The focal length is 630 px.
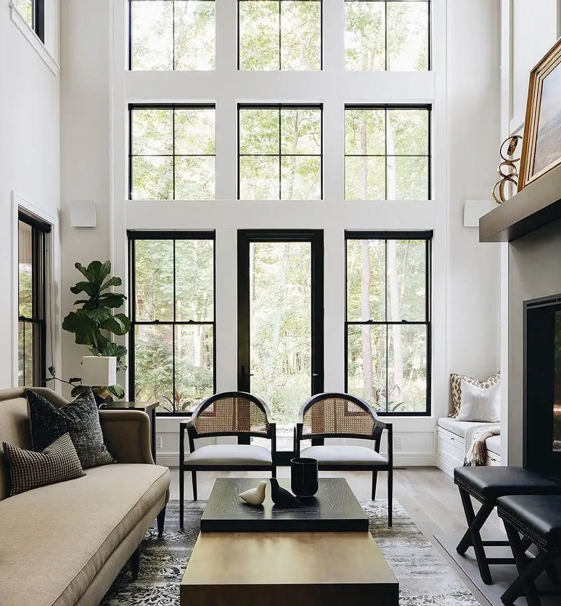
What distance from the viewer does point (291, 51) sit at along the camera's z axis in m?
5.87

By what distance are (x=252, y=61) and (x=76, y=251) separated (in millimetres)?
2380

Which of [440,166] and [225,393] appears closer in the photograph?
[225,393]

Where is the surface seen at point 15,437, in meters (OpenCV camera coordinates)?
(-1.34, 0.68, 3.20)

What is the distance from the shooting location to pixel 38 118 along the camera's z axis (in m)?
5.11

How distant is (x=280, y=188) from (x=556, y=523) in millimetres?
4028

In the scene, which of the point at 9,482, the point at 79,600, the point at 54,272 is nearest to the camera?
the point at 79,600

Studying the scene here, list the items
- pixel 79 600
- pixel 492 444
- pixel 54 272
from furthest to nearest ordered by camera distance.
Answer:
1. pixel 54 272
2. pixel 492 444
3. pixel 79 600

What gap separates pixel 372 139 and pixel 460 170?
0.85 m

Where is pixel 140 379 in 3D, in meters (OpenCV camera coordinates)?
(-1.28, 0.70, 5.80)

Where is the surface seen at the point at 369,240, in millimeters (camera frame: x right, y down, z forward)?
(818, -575, 5820)

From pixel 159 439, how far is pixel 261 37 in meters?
3.80

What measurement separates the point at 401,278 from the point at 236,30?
2.73 m

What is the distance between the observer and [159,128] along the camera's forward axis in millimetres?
5852

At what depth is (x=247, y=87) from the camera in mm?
5766

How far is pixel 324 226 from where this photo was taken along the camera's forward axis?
572 cm

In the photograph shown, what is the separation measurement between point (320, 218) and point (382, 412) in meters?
1.86

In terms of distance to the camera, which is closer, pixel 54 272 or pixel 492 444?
pixel 492 444

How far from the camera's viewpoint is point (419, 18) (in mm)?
5898

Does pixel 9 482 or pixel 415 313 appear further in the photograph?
pixel 415 313

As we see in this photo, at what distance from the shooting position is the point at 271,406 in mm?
5770

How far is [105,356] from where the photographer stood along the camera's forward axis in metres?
5.22

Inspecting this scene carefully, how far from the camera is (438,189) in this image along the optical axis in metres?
5.75
